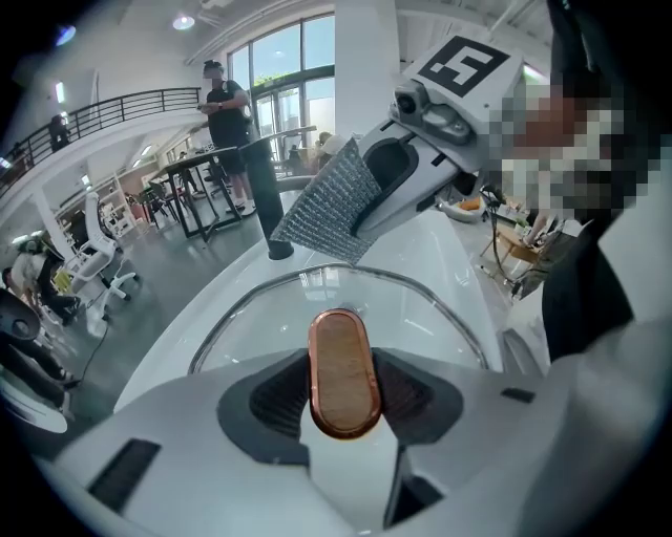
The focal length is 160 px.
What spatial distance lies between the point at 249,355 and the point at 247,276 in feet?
0.43

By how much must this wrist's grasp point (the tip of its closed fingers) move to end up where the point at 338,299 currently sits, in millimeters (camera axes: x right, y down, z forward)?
(-6, -12, 99)

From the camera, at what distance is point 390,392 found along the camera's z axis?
6.7 cm

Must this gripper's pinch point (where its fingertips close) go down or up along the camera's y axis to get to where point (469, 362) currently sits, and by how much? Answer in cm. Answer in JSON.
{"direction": "down", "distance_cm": 5.2}

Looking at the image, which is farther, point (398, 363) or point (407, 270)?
point (407, 270)

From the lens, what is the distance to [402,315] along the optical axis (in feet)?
0.60

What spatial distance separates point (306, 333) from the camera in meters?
0.17

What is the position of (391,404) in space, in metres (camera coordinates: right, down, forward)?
(0.028, 0.071, 0.065)

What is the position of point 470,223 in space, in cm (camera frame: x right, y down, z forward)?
(202.0, -68.1, 190.7)

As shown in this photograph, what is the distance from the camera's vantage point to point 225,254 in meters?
1.24

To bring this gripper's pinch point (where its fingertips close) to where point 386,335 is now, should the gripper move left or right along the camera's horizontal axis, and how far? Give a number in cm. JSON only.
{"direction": "right", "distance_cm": 4.9}

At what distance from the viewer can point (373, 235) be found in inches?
5.59

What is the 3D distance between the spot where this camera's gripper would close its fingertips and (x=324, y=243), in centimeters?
8.8

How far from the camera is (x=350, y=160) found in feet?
0.32

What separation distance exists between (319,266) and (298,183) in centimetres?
13.1

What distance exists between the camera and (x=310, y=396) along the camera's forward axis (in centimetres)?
7.1

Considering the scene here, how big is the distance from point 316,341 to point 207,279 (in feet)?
4.53

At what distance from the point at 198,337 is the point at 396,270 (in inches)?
11.78

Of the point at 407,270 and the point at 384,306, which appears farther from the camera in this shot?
the point at 407,270

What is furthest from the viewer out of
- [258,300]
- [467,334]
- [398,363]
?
[258,300]

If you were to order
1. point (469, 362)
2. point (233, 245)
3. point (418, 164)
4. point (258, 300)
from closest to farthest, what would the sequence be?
point (418, 164), point (469, 362), point (258, 300), point (233, 245)

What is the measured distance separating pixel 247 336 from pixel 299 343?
66mm

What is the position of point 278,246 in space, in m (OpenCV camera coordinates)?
(-0.102, -0.038, 0.263)

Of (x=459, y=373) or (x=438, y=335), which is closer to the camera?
(x=459, y=373)

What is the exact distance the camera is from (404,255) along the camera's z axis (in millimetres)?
272

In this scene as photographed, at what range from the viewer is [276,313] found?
19.2 cm

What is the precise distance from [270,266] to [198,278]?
4.224ft
